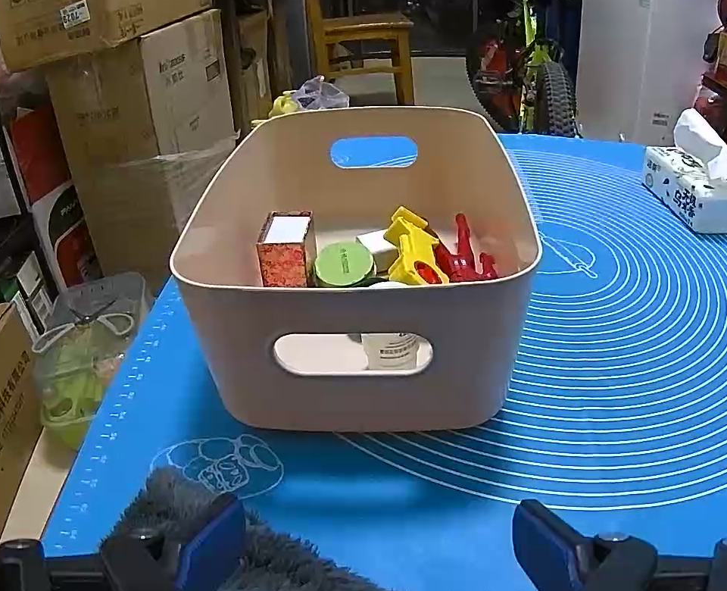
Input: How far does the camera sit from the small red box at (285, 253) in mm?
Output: 421 millimetres
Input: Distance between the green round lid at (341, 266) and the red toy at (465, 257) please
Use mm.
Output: 100 millimetres
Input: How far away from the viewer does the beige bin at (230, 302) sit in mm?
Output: 272 millimetres
